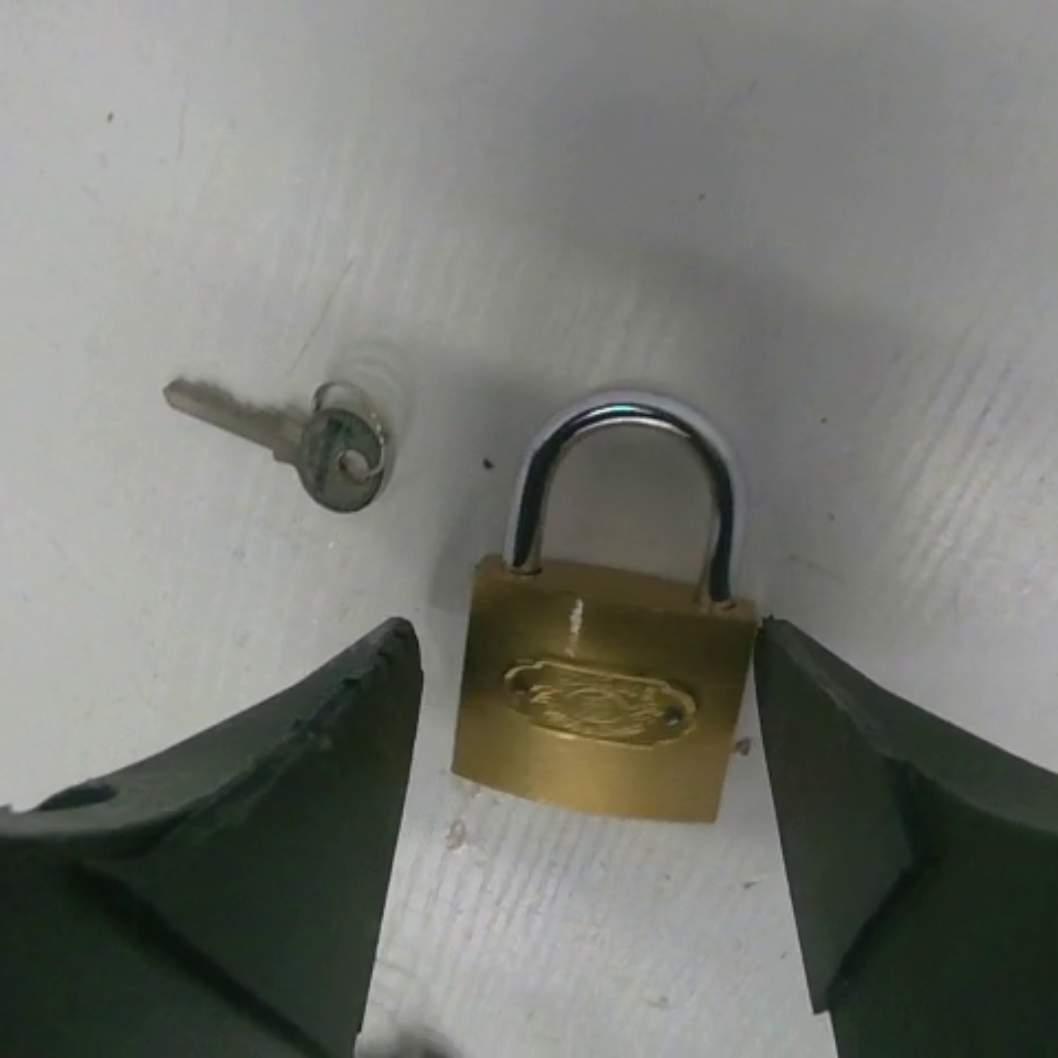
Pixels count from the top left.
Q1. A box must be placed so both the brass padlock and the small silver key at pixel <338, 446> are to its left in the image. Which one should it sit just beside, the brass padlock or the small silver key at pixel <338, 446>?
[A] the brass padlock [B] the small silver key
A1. A

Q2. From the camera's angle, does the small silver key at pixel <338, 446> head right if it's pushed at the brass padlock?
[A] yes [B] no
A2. A

